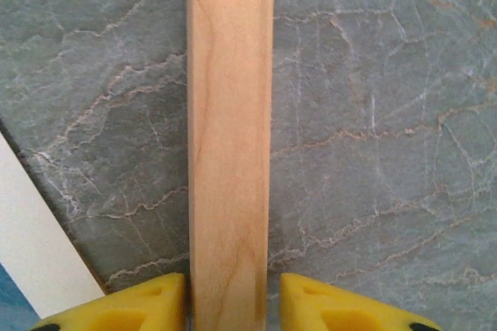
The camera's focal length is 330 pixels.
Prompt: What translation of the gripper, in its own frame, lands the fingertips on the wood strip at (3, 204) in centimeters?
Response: 5.8 cm to the left, 2.8 cm up and 0.1 cm forward.

